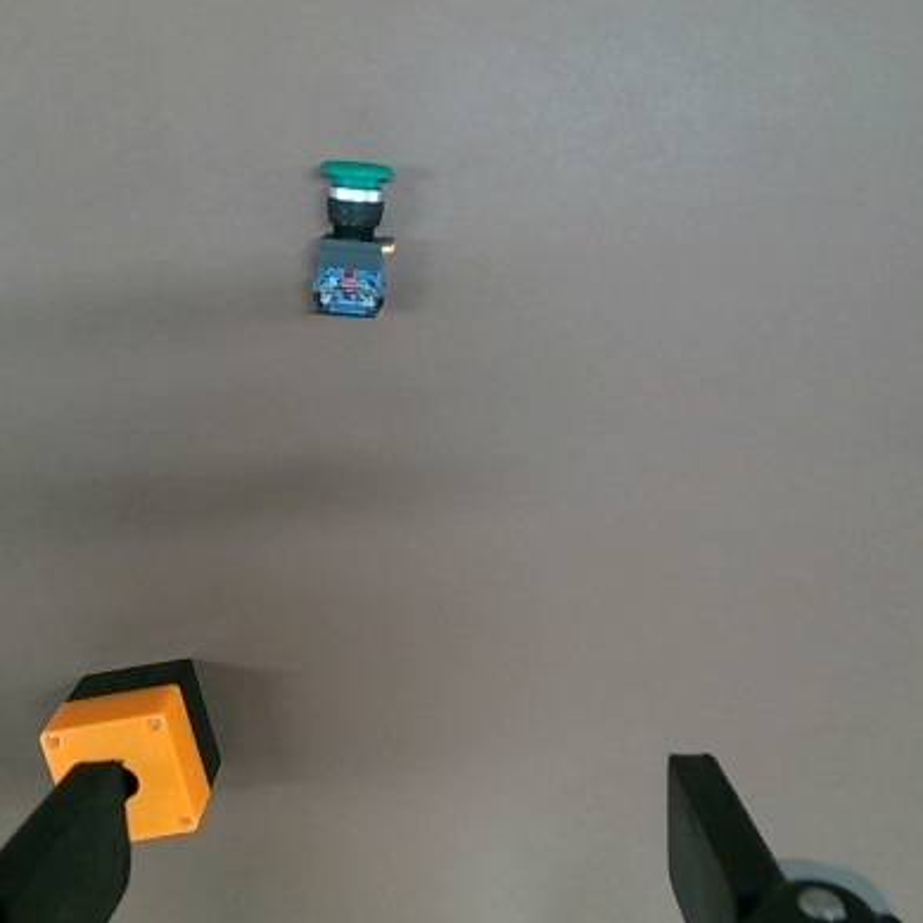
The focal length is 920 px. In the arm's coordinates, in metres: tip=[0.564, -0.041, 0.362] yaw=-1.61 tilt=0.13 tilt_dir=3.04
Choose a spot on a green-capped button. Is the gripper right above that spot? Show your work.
Green-capped button: at (349, 238)
Where the gripper would land: (437, 383)
Error right in the image ≈ -0.044 m
Error up in the image ≈ 0.082 m
Image right, in the arm's axes = (cos(yaw), sin(yaw)) = (cos(-1.61), sin(-1.61)) = (-0.039, -0.999)
Image up, in the arm's axes = (-sin(yaw), cos(yaw)) = (0.999, -0.039)
Move = error right × image right + error up × image up = -0.044 × (-0.039, -0.999) + 0.082 × (0.999, -0.039) = (0.084, 0.041) m
Goal = tip + move = (0.564, -0.041) + (0.084, 0.041) = (0.648, 0.000) m
Distance to move = √(0.084² + 0.041²) = 0.093 m
Lined up (within 0.02 m)? 0.093 ≥ 0.02, so no
